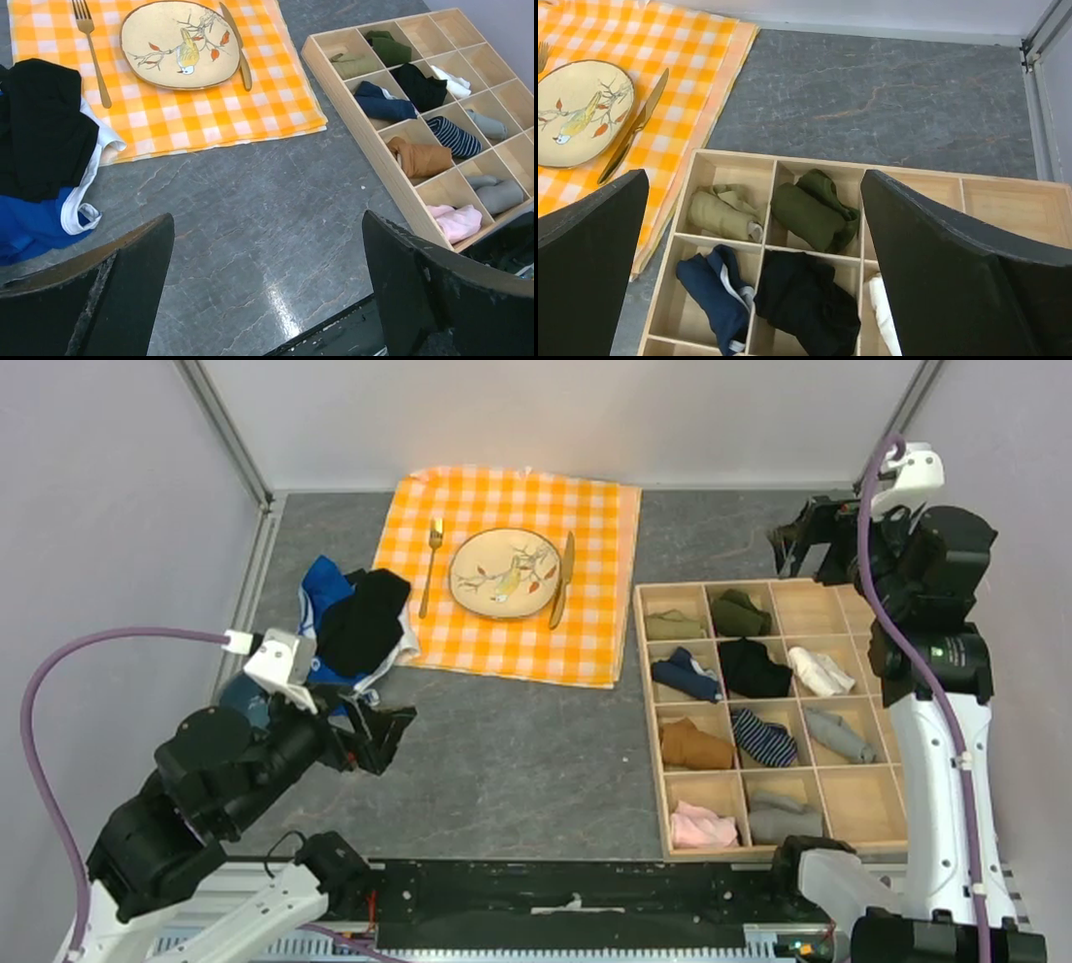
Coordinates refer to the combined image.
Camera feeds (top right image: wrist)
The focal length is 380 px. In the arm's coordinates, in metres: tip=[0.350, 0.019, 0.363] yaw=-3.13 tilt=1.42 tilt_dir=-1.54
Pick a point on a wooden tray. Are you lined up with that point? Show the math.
Wooden tray: pixel (753, 263)
Where the gripper would land if it went straight down: (793, 289)
Offset right in the image ≈ -0.047 m
Offset up in the image ≈ 0.034 m
Image right, in the arm's axes = (cos(yaw), sin(yaw)) = (cos(-3.13), sin(-3.13)) = (-1.000, -0.012)
Image up, in the arm's axes = (-sin(yaw), cos(yaw)) = (0.012, -1.000)
Move = offset right × image right + offset up × image up = -0.047 × (-1.000, -0.012) + 0.034 × (0.012, -1.000) = (0.047, -0.033) m
Target = tip + move = (0.350, 0.019) + (0.047, -0.033) = (0.397, -0.014) m
Length of the move = √(0.047² + (-0.033)²) = 0.057 m
Lined up (within 0.02 m)? 0.057 ≥ 0.02, so no
